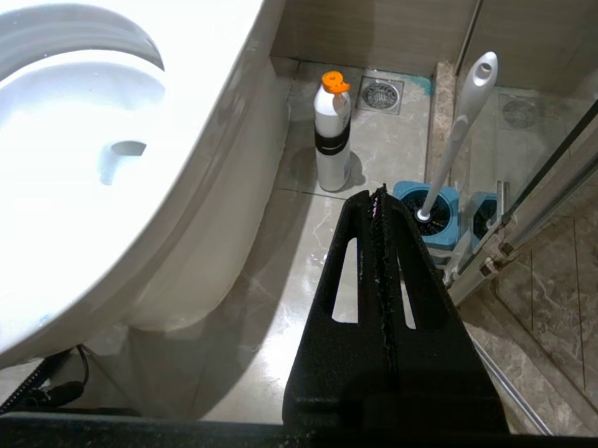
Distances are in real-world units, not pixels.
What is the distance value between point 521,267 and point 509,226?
1.218 ft

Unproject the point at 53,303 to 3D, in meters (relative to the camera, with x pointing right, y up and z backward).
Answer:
(-0.190, -0.062, -0.323)

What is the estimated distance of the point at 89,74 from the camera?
1.771 feet

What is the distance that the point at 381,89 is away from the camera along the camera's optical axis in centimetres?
90.1

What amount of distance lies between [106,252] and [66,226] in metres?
0.252

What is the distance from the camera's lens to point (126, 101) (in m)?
0.566

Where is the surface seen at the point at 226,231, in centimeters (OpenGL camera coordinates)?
(-11.6, -1.2, -65.9)

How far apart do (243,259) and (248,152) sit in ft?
0.655

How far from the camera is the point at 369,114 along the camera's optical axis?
87.4cm

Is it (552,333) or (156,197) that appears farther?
(552,333)

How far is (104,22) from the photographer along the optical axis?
48.3cm

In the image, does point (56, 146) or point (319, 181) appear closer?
point (56, 146)

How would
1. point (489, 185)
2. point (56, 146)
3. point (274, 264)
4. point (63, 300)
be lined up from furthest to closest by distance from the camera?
1. point (274, 264)
2. point (56, 146)
3. point (489, 185)
4. point (63, 300)

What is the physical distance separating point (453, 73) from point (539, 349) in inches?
22.79

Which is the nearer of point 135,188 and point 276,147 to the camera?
point 135,188

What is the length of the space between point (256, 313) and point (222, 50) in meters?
0.445

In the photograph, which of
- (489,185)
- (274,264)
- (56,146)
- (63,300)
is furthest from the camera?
(274,264)

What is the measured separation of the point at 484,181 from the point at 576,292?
362 millimetres

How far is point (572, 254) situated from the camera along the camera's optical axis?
0.679 m

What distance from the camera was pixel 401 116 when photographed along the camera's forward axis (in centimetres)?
86.3

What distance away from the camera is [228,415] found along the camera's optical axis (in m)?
0.641

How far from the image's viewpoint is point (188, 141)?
0.379 metres

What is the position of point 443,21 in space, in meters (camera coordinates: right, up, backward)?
(0.289, 0.405, -0.768)
